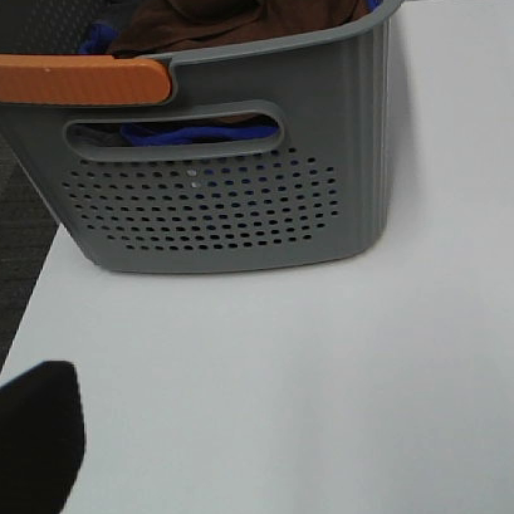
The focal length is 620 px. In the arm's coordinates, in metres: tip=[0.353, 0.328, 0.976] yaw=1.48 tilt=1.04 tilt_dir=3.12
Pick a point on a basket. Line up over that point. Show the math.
Basket: pixel (234, 200)
Going straight down, the gripper lands: below the image
Error right in the image ~ -0.075 m
Error up in the image ~ 0.208 m
Image right, in the arm's axes = (cos(yaw), sin(yaw)) = (cos(1.48), sin(1.48)) = (0.091, 0.996)
Image up, in the arm's axes = (-sin(yaw), cos(yaw)) = (-0.996, 0.091)
Move = error right * image right + error up * image up = -0.075 * (0.091, 0.996) + 0.208 * (-0.996, 0.091) = (-0.214, -0.056) m
Goal = tip + move = (0.353, 0.328) + (-0.214, -0.056) = (0.139, 0.272) m
Length of the move = sqrt((-0.214)**2 + (-0.056)**2) = 0.221 m
Lined up to begin with (within 0.02 m)? 0.221 >= 0.02, so no
